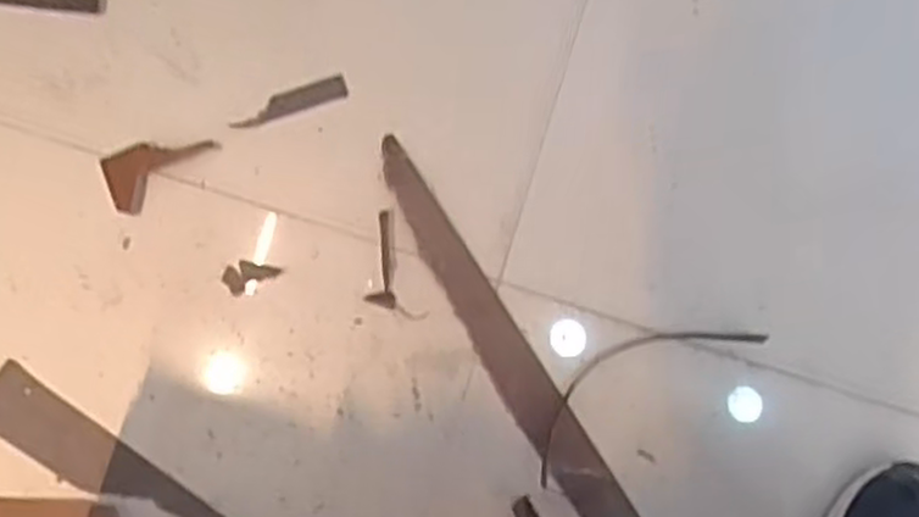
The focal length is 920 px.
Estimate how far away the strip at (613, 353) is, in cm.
72.9
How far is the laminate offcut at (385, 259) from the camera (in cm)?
70.9
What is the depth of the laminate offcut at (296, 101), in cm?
71.2
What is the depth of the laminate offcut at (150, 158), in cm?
70.0
